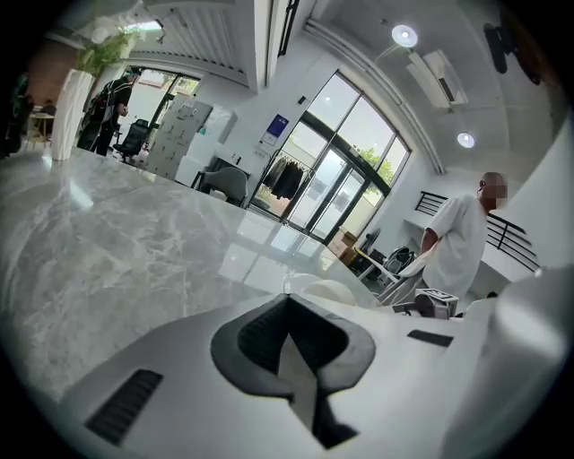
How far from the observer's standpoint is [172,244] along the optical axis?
0.175 meters

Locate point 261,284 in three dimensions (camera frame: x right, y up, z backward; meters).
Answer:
(-0.041, -0.093, -0.219)

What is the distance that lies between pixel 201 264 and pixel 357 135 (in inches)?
174.09

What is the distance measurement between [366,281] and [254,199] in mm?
3674

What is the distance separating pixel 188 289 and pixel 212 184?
140.2 centimetres

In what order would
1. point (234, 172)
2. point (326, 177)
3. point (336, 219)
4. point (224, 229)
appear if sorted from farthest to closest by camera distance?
1. point (336, 219)
2. point (326, 177)
3. point (234, 172)
4. point (224, 229)

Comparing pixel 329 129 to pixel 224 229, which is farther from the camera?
pixel 329 129

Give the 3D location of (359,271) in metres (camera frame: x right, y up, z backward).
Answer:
(2.153, -1.227, -3.638)

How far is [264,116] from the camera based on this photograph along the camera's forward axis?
2.401m

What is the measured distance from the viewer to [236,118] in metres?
2.282

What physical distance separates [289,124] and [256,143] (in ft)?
2.753

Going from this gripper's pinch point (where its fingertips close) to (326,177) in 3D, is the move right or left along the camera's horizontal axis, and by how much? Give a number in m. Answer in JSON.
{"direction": "right", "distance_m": 1.094}

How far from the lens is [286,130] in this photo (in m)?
2.585

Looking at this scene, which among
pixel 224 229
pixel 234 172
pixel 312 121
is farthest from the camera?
pixel 312 121

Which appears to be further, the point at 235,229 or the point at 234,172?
the point at 234,172

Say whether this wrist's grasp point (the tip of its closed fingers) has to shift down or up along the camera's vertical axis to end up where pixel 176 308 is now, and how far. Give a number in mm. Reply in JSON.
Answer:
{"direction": "down", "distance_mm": 30}

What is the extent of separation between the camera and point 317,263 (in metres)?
0.448

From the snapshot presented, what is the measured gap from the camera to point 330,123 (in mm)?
2864

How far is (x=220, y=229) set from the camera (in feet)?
0.962

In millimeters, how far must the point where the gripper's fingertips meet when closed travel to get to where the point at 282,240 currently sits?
344

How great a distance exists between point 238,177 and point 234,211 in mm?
1091

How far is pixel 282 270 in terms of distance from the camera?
0.295 metres

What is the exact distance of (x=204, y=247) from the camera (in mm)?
214

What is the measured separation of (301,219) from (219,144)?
2.696 metres

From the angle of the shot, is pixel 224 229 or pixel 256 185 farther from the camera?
pixel 256 185

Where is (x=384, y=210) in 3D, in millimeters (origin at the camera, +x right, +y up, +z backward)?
(3044, 601, -3669)

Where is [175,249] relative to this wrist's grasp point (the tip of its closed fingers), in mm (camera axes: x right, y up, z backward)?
(-174, 23, -61)
